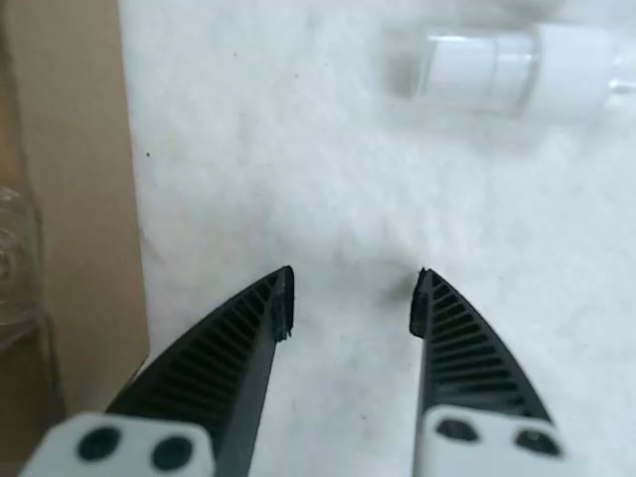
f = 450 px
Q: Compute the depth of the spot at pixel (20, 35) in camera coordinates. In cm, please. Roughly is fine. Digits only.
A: 7
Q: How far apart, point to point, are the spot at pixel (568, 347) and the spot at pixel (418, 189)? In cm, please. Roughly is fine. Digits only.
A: 6
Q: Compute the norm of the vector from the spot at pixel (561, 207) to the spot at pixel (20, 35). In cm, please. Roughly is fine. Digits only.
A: 12
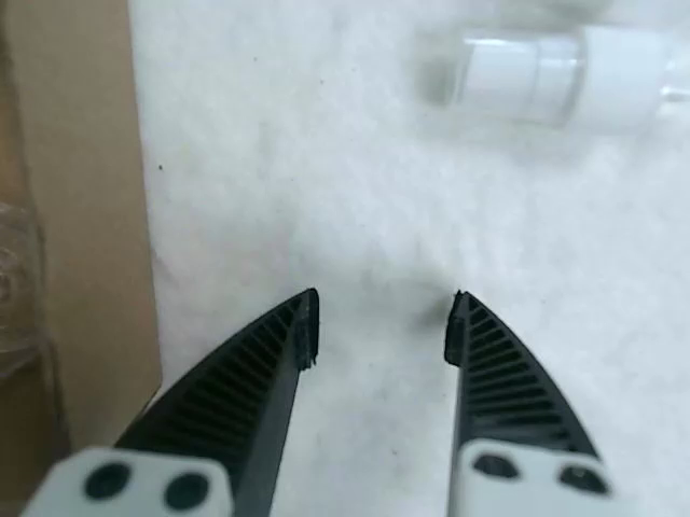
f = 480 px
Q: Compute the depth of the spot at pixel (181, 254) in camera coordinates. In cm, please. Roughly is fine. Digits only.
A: 12
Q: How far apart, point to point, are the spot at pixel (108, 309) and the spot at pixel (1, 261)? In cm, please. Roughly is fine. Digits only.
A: 5
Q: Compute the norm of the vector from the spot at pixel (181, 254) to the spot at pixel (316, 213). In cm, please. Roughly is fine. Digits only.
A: 4
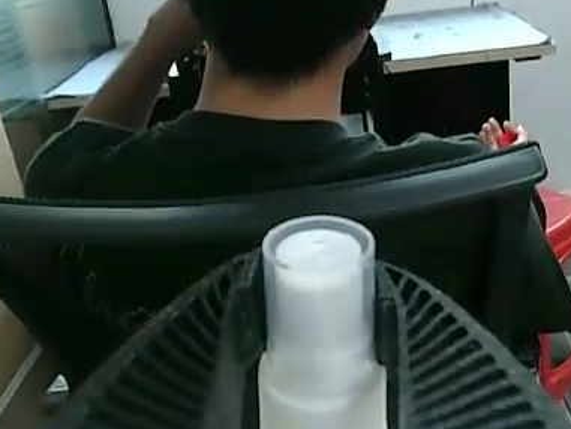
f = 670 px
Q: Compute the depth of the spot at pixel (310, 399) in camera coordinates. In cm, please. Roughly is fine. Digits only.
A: 14
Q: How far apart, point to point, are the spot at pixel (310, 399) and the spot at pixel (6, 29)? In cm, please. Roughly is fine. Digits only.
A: 152
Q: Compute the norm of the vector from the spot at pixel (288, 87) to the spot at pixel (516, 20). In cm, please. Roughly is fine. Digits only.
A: 132
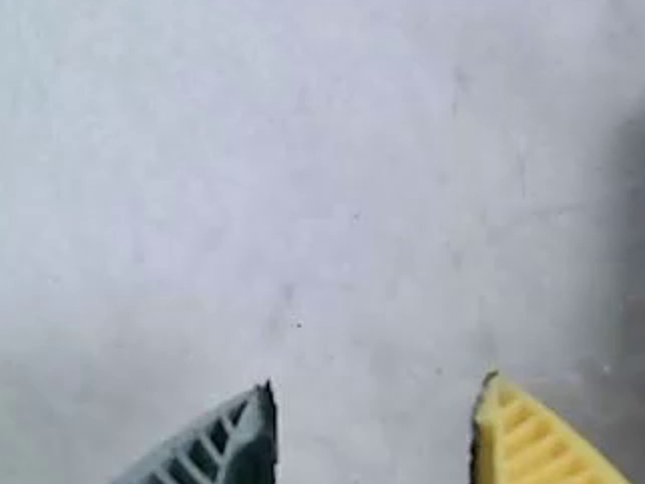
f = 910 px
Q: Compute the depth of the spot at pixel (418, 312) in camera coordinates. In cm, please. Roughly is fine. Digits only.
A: 22
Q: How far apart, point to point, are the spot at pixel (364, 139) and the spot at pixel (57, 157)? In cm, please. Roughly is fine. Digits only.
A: 8
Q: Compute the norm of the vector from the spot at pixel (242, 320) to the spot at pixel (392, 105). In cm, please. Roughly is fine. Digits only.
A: 8
